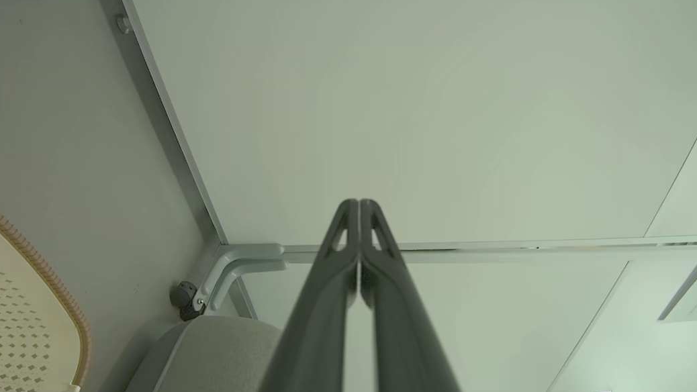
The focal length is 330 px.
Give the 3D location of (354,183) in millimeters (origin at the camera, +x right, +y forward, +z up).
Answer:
(16, 781, 29)

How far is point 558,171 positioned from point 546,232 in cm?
18.2

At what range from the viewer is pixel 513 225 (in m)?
0.818

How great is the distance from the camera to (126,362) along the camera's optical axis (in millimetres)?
635

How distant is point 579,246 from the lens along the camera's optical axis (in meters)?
0.826

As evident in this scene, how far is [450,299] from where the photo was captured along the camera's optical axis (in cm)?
97.9

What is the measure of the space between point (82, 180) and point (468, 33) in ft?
2.367

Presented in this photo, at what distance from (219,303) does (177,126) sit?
454mm

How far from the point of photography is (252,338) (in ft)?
2.224

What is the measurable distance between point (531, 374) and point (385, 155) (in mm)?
1054

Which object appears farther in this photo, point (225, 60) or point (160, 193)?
point (160, 193)

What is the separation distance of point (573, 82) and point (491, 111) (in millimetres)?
151

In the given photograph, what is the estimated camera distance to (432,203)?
2.629ft

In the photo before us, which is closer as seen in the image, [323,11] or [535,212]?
[323,11]

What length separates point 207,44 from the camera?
0.614 metres

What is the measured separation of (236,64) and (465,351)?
111.9 centimetres

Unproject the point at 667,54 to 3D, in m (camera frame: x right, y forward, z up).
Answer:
(0.568, 0.554, 0.252)

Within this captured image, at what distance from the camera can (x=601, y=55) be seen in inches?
22.38

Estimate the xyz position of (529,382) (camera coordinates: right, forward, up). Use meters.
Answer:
(0.680, 1.216, -0.701)

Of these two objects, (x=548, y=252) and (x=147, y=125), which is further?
(x=548, y=252)

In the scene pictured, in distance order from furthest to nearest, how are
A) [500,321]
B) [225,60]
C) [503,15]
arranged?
[500,321], [225,60], [503,15]

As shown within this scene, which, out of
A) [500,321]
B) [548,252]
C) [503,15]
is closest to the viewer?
[503,15]

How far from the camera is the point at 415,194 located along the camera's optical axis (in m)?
0.790
